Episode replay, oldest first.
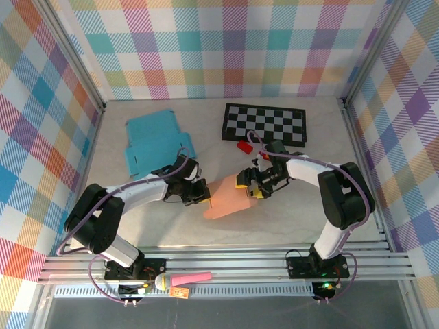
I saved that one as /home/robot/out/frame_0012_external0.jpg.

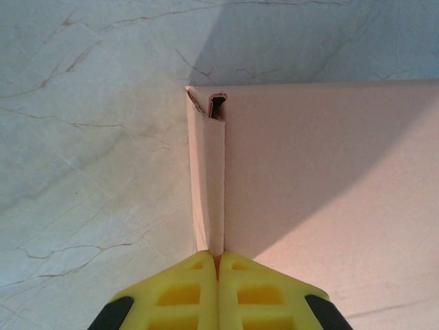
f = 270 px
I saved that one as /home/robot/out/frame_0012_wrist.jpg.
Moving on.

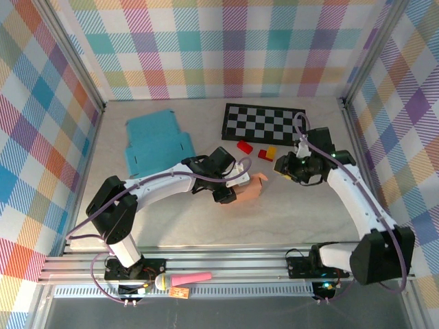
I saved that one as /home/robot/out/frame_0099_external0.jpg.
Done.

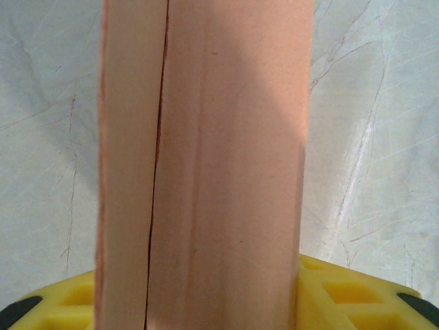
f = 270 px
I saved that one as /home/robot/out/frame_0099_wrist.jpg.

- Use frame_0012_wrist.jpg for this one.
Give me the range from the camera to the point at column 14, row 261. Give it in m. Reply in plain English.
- Its depth is about 0.088 m.
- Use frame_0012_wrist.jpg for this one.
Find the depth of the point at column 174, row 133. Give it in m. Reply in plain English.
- About 0.106 m from the camera.
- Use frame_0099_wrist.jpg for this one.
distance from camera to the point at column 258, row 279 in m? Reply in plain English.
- Estimated at 0.068 m.
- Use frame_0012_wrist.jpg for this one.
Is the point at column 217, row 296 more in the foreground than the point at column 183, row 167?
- Yes.
